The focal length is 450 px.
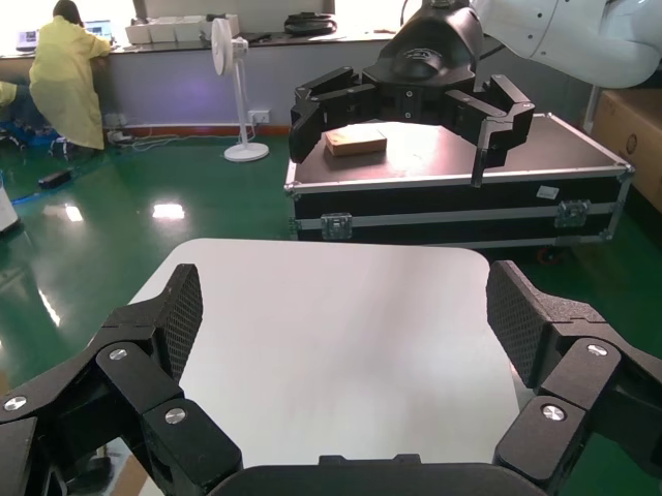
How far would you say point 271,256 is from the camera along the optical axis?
98.2 cm

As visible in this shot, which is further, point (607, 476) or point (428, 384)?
point (607, 476)

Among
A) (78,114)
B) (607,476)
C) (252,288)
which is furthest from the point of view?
(78,114)

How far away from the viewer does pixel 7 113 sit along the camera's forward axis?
11.239 ft

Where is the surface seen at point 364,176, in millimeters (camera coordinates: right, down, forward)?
(129, -280, 1768)

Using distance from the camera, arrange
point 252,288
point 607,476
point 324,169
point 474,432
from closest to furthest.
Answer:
point 474,432 → point 252,288 → point 607,476 → point 324,169

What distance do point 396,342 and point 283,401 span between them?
8.59 inches

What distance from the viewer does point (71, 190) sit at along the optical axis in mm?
2668

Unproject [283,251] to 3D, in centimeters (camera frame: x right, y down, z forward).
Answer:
(-10.5, 0.8, 99.8)

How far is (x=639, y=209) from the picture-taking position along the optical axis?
8.368 ft

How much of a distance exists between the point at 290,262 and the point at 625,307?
1519mm

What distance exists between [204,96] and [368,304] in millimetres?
3058

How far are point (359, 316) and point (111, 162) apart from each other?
9.302 feet

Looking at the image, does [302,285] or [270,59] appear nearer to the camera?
[302,285]

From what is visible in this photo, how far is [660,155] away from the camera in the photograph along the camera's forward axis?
2100 millimetres

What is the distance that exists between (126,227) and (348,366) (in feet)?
6.416

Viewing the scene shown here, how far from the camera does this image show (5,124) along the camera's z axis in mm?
3457

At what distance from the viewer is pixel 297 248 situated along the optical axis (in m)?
1.007

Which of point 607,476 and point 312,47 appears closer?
point 607,476

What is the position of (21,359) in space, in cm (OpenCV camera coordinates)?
(-106.7, 38.3, 149.3)

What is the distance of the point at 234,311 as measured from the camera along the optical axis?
826mm

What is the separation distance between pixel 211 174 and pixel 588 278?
2.249m

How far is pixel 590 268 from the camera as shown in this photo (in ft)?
6.656
